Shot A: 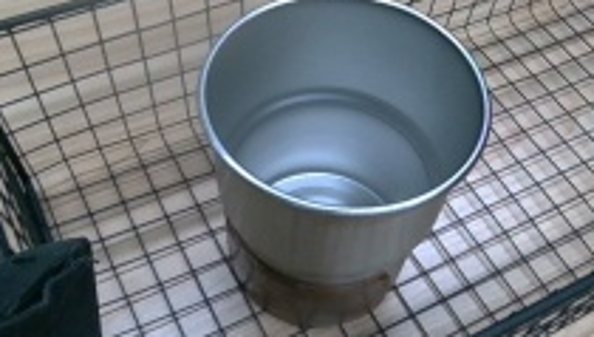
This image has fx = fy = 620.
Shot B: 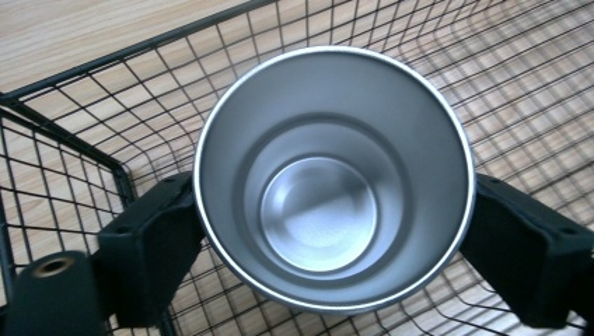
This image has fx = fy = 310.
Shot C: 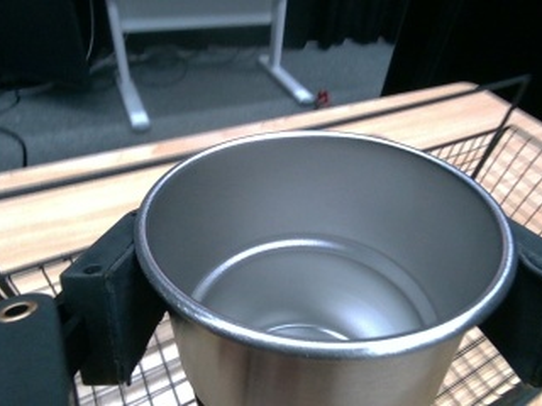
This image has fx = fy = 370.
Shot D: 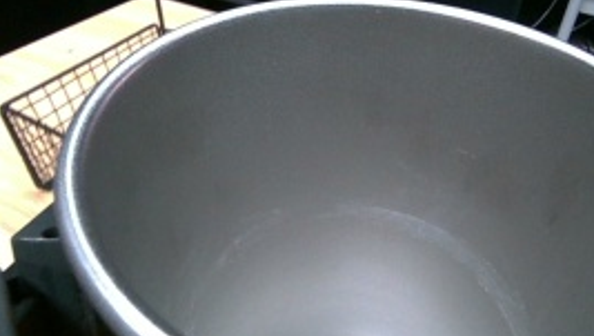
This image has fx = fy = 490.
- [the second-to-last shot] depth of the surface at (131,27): 150.6 cm
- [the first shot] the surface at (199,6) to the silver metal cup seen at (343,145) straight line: 12.2 cm
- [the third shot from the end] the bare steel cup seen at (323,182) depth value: 13.2 cm
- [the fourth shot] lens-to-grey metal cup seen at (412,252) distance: 13.1 cm
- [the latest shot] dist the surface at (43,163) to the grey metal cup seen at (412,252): 35.0 cm
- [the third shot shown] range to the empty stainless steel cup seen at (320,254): 11.8 cm
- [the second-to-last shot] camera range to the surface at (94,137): 141.8 cm
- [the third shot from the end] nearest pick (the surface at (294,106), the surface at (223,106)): the surface at (223,106)
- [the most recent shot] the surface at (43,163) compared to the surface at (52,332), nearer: the surface at (52,332)
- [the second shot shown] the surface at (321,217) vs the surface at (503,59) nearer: the surface at (321,217)
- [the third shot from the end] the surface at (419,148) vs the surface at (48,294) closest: the surface at (48,294)
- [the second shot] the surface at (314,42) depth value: 20.5 cm
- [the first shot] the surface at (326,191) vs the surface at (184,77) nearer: the surface at (326,191)
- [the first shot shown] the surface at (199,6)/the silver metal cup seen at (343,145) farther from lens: the surface at (199,6)
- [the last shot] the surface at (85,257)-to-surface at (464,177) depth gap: 5.6 cm
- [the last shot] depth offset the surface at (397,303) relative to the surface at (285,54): 4.1 cm
